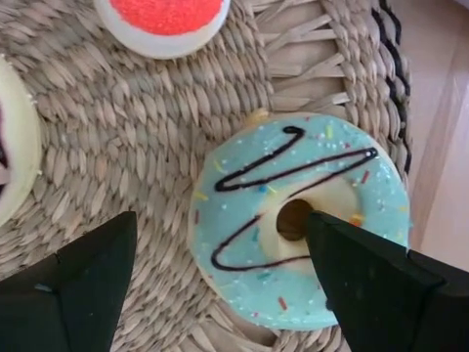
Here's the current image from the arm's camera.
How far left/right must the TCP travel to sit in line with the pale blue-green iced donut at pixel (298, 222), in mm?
29 millimeters right.
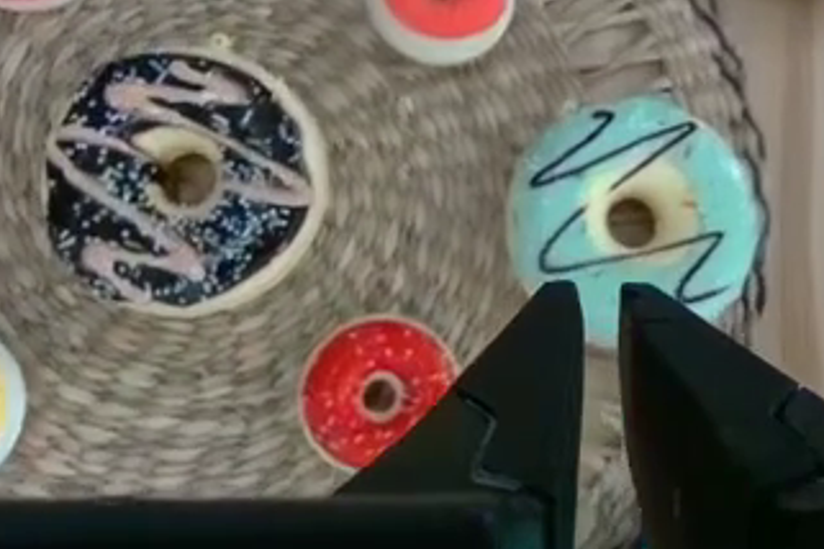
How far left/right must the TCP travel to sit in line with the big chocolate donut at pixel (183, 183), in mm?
118 millimeters left.
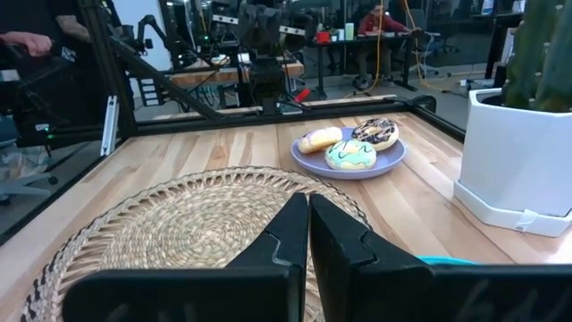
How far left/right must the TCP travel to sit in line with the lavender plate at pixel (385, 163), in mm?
153 millimeters right.
